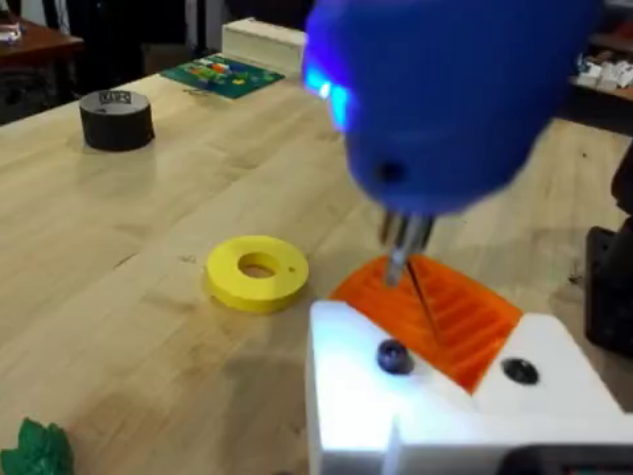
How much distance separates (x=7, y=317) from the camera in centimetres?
35.3

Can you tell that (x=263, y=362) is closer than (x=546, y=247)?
Yes

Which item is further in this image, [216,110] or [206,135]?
[216,110]

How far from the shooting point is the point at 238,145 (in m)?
0.64

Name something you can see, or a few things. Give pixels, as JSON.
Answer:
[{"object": "white holder", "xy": [425, 397]}, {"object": "dark screw", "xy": [394, 356]}]

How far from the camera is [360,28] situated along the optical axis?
7.5cm

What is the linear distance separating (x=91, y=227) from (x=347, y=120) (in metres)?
0.43

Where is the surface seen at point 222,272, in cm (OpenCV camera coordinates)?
(-8.1, 3.0, 40.5)

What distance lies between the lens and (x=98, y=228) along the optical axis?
0.46m

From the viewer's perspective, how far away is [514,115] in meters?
0.08

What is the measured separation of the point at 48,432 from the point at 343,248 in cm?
30.1

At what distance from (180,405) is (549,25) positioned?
12.15 inches

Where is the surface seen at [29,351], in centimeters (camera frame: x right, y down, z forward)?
(-20.5, 8.2, 33.2)

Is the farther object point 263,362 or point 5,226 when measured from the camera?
point 5,226

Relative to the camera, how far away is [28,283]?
0.39m

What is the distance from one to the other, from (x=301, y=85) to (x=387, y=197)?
829 mm

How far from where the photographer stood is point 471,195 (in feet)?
0.29

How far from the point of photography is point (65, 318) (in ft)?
1.18
